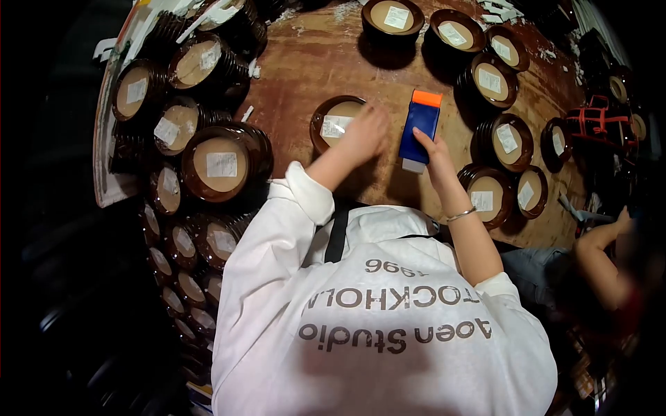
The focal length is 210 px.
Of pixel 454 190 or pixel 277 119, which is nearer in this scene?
pixel 454 190

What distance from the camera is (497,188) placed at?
43.1cm

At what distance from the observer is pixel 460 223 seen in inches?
12.34

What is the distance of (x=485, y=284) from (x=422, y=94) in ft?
1.165

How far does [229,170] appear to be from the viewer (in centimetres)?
38.1

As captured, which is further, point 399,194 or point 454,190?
point 399,194

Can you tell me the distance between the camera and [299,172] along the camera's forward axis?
27.6 centimetres

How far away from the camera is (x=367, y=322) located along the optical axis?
7.38 inches

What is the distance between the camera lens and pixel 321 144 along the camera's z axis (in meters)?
0.430

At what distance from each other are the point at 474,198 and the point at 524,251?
1.227 ft

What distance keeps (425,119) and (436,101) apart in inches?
1.78

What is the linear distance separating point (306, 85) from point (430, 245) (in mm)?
506

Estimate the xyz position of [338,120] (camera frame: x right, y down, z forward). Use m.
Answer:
(-0.012, -0.195, 0.436)

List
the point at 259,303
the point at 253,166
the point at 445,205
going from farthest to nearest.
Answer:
1. the point at 253,166
2. the point at 445,205
3. the point at 259,303

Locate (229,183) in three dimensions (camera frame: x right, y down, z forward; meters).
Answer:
(-0.227, -0.052, 0.380)

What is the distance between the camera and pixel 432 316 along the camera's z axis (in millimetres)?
180

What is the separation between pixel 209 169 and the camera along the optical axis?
367 mm

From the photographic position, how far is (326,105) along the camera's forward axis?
404mm

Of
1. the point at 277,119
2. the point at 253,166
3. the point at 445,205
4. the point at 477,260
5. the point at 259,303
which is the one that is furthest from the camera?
the point at 277,119

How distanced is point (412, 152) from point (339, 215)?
223mm

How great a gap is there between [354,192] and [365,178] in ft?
0.158

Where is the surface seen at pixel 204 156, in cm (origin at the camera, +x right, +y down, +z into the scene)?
(-27.8, -10.8, 35.0)

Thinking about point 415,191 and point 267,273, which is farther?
point 415,191
